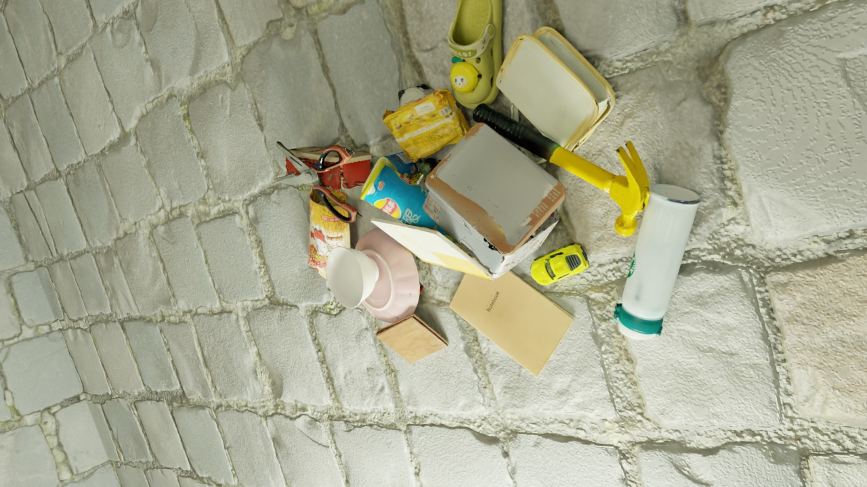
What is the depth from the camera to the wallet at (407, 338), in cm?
121.3
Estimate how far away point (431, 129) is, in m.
1.00
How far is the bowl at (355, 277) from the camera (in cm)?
117.0
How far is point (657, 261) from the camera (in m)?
0.84
